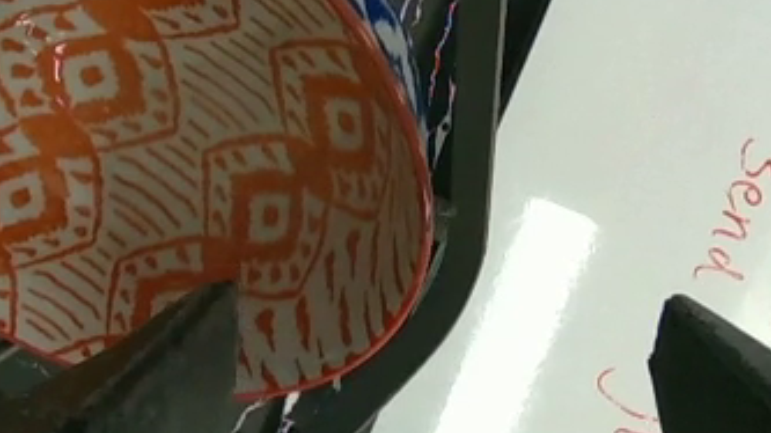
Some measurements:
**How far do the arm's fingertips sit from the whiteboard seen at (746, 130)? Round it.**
0.34 m

